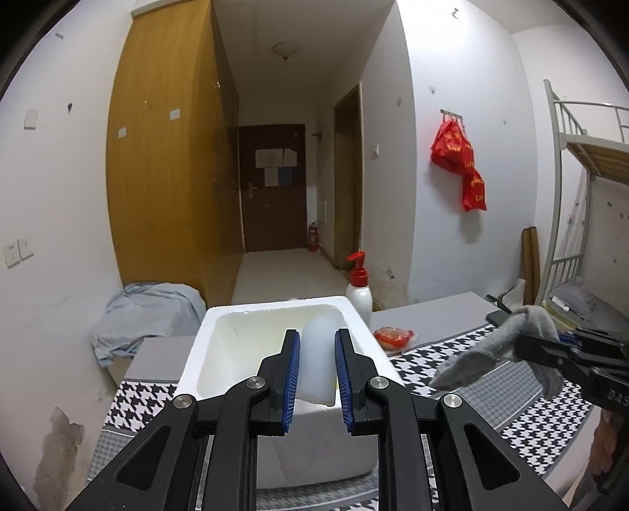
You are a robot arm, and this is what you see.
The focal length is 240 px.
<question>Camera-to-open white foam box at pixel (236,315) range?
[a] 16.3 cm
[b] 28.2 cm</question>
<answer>b</answer>
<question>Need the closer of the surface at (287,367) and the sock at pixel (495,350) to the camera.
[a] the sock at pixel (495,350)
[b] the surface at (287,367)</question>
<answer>b</answer>
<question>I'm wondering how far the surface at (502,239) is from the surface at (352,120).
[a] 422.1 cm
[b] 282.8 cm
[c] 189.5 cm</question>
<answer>c</answer>
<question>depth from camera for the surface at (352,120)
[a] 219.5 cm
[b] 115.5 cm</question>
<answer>a</answer>
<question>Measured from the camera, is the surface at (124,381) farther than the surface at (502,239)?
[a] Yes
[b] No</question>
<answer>b</answer>
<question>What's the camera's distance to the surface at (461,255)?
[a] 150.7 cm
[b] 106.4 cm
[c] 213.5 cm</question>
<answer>a</answer>
